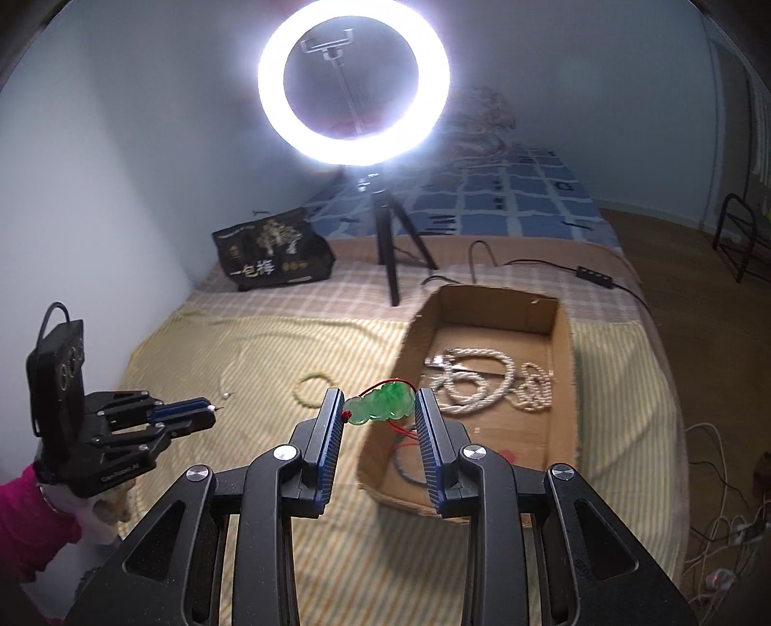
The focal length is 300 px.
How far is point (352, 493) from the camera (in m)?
0.26
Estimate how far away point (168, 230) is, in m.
0.58
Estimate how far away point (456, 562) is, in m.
0.19
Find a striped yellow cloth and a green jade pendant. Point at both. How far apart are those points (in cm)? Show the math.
Striped yellow cloth: at (367, 564), depth ~ 20.5 cm
Green jade pendant: at (392, 400), depth ~ 12.2 cm
Offset across the image ~ 19.1 cm
Depth offset = 20.5 - 12.2 = 8.3 cm
Total distance = sqrt(offset across the image**2 + depth offset**2) = sqrt(19.1**2 + 8.3**2) = 20.8 cm
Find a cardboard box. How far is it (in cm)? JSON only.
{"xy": [523, 324], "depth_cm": 35.3}
